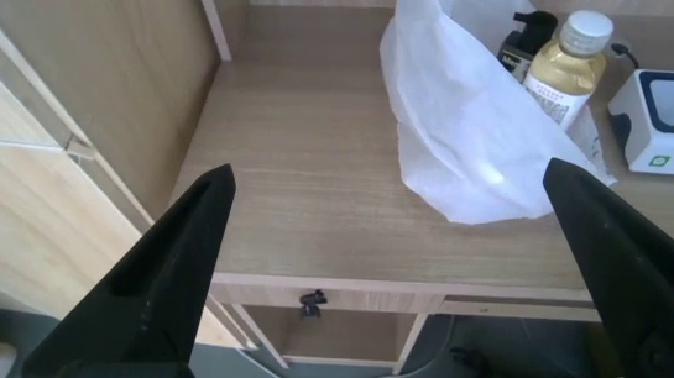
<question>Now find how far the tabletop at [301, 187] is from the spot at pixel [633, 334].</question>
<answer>approximately 40.6 cm</answer>
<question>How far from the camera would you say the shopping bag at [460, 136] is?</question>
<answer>approximately 41.0 cm</answer>
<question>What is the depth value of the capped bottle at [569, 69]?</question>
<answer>approximately 37.5 cm</answer>
